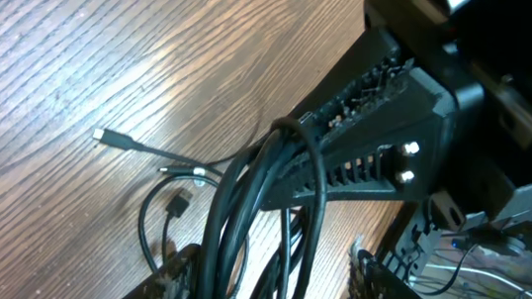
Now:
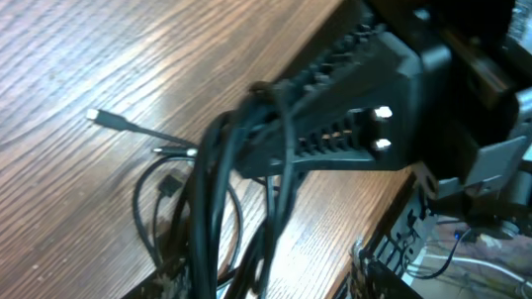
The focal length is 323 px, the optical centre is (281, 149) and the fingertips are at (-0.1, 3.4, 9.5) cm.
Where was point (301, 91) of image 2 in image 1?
[327, 125]
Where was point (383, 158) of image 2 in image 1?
[405, 189]
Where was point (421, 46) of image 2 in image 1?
[454, 84]
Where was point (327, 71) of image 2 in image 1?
[354, 106]
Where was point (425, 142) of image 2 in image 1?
[450, 174]
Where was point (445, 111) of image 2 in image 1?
[473, 147]
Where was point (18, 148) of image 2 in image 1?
[23, 169]
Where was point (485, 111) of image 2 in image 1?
[518, 150]
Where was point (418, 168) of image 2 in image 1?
[441, 199]
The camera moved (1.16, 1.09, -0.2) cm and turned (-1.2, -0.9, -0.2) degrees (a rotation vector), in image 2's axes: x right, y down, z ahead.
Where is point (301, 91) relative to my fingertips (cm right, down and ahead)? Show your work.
Same point in image 1: (327, 125)
Lens distortion: small
Without the rotation = (327, 125) rotated by (1.2, 0.9, 0.2) degrees = (332, 118)
Shift in x = 332 − 301 = 31 px
Pixels from centre = 332 − 281 = 51 px
Depth = (focal length × move right − pixels from centre × move ahead) / shift = (323 × 1.16 − 51 × (-0.2)) / 31 = (374.68 − (-10.2)) / 31 = 384.88 / 31 = 12.4 cm
Right of the camera = (x − centre x) × depth / focal length = (301 − 281) × 12.4 / 323 = 0.8 cm
Down from the camera = (y − centre y) × depth / focal length = (91 − 149) × 12.4 / 323 = -2.2 cm
Offset = (right, down, depth) − fingertips = (0.8, -2.2, 12.4) − (-0.1, 3.4, 9.5) = (0.9, -5.6, 2.9) cm
Between the fingers? no
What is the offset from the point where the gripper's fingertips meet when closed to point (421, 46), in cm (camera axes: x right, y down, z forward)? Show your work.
Same point in image 1: (454, 84)
Lens distortion: small
Without the rotation = (454, 84) rotated by (1.2, 0.9, 0.2) degrees = (462, 77)
Shift in x = 462 − 421 = 41 px
Pixels from centre = 462 − 281 = 181 px
Depth = (focal length × move right − pixels from centre × move ahead) / shift = (323 × 1.16 − 181 × (-0.2)) / 41 = (374.68 − (-36.2)) / 41 = 410.88 / 41 = 10.0 cm
Right of the camera = (x − centre x) × depth / focal length = (421 − 281) × 10.0 / 323 = 4.3 cm
Down from the camera = (y − centre y) × depth / focal length = (46 − 149) × 10.0 / 323 = -3.2 cm
Offset = (right, down, depth) − fingertips = (4.3, -3.2, 10.0) − (-0.1, 3.4, 9.5) = (4.4, -6.6, 0.5) cm
Between the fingers? no
